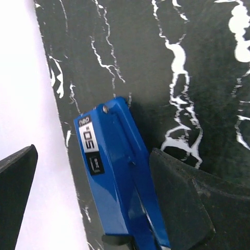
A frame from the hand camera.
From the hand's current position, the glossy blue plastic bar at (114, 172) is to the right.
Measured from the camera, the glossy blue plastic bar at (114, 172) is 134 mm away.
